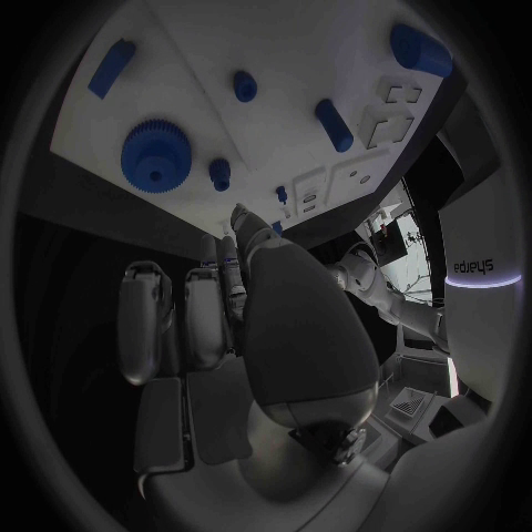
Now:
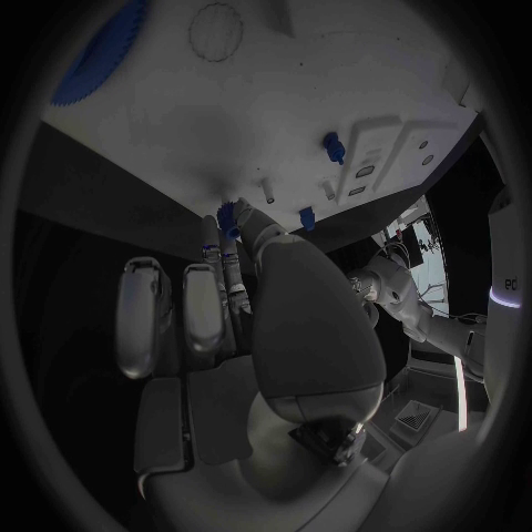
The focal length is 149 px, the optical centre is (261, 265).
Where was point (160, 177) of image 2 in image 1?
[190, 218]
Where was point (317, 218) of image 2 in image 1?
[284, 228]
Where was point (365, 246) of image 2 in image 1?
[350, 241]
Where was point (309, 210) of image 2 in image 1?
[278, 223]
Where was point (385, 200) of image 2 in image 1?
[343, 207]
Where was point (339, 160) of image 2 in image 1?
[283, 201]
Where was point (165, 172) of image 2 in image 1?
[194, 216]
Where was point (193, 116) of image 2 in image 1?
[209, 195]
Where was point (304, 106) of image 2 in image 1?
[260, 182]
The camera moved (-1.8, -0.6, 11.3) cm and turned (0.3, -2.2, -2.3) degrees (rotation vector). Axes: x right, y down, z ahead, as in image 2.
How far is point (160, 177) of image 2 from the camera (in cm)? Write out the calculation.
Match in image 1: (190, 218)
Lens distortion: too large to triangulate
Depth ≈ 8.6 cm
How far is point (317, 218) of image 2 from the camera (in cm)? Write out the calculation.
Match in image 1: (284, 228)
Lens distortion: too large to triangulate
Depth ≈ 24.7 cm
